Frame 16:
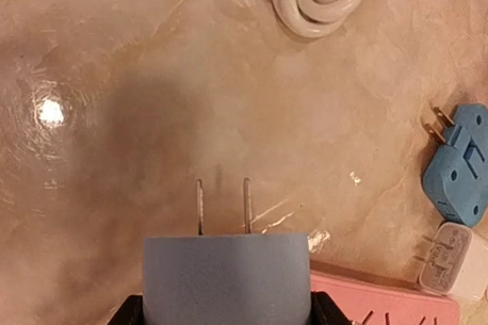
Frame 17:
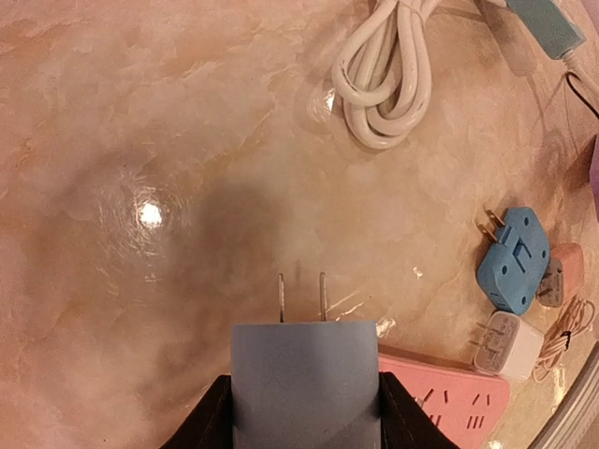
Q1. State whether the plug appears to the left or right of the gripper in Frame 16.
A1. Right

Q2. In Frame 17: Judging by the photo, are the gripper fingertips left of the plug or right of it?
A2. Left

